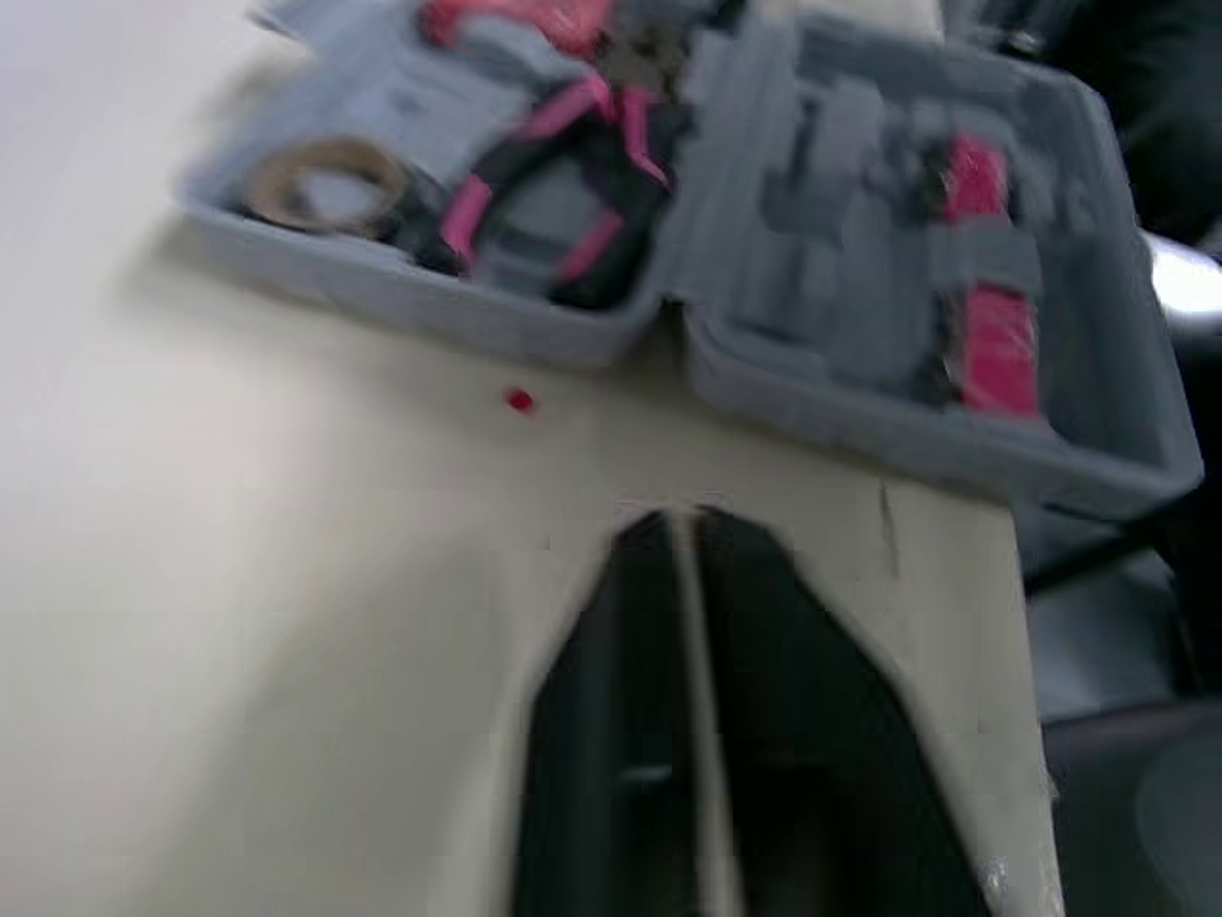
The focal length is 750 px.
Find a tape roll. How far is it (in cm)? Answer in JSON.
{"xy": [273, 191], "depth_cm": 20.0}
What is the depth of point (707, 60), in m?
0.261
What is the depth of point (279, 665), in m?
0.136
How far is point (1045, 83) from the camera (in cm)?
27.5
